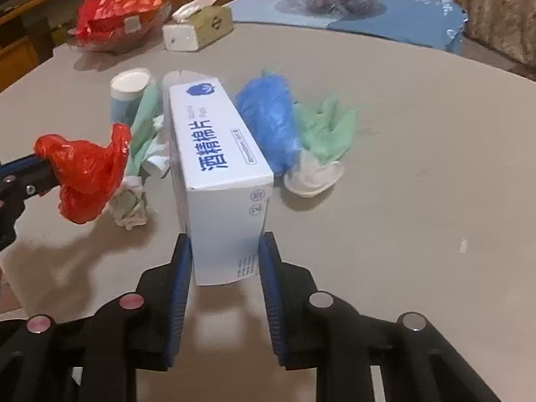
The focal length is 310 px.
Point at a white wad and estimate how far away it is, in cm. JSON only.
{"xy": [313, 176], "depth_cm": 23.7}
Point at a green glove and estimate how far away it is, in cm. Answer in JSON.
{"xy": [326, 124], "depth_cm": 30.2}
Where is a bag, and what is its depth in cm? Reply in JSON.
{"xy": [85, 171], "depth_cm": 16.3}
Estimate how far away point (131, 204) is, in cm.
25.7
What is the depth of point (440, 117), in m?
0.29
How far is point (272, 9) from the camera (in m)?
0.69
